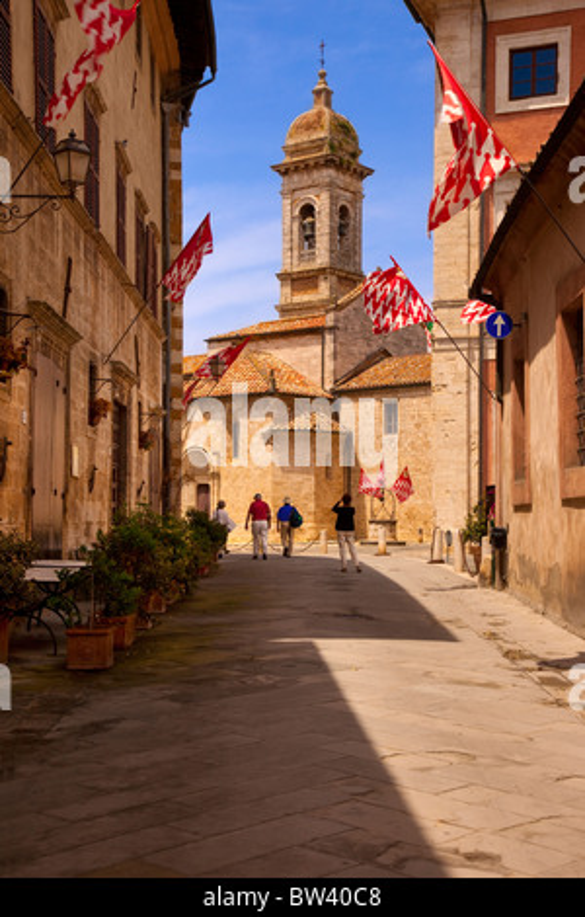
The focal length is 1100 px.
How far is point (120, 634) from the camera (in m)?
8.875
